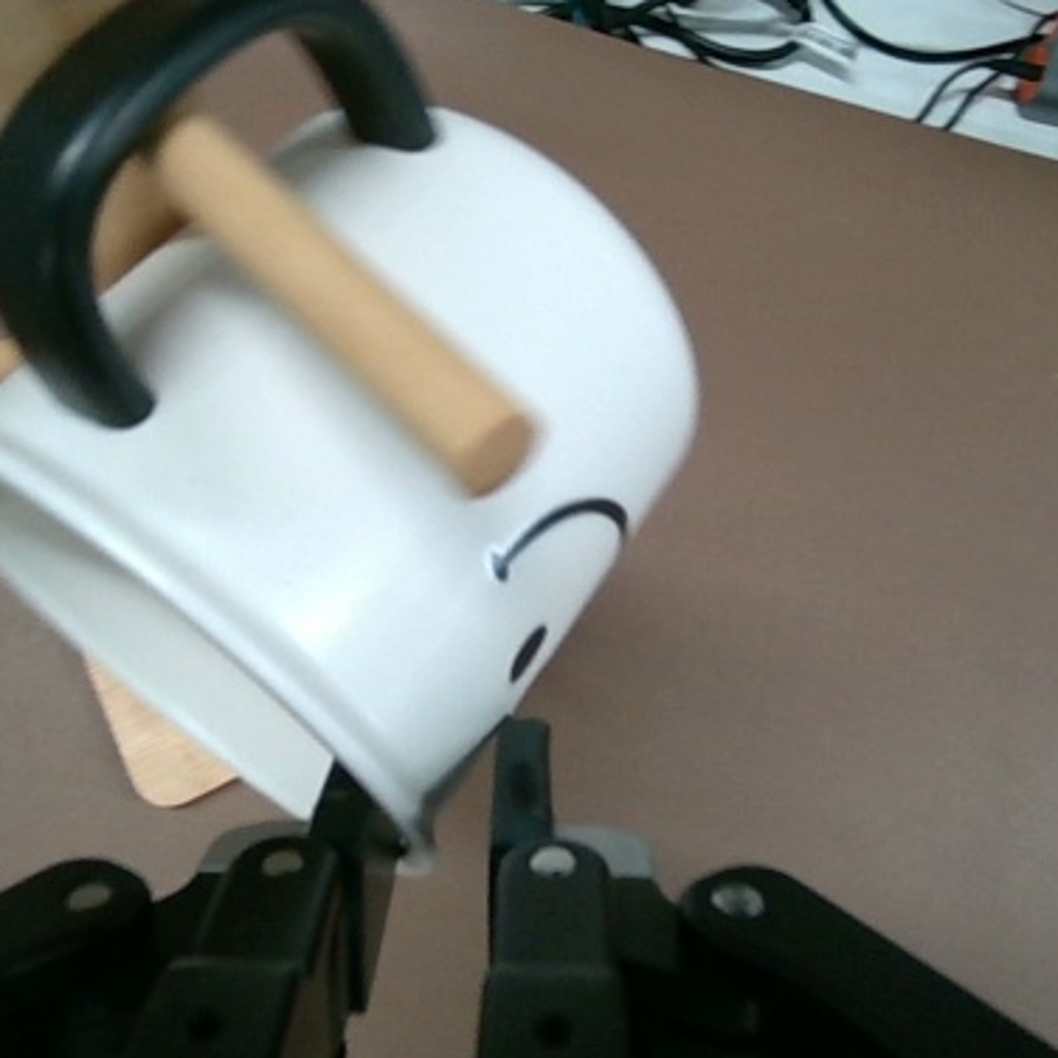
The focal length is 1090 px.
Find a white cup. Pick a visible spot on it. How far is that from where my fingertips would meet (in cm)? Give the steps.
Where the fingertips would meet: at (444, 821), depth: about 16.4 cm
White cup: at (274, 566), depth: about 12.4 cm
Ahead = object depth - fingertip depth = 12.4 - 16.4 = -4.0 cm
Right of the fingertips: about -1.7 cm
Down from the fingertips: about -4.4 cm
Straight-line distance = sqrt(ahead^2 + right^2 + down^2) = sqrt((-4.0)^2 + (-1.7)^2 + (-4.4)^2) = 6.2 cm
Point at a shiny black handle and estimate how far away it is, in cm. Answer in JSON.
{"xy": [105, 94], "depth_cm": 10.2}
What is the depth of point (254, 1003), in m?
0.089
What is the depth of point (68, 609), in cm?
19.4
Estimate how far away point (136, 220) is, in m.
0.138
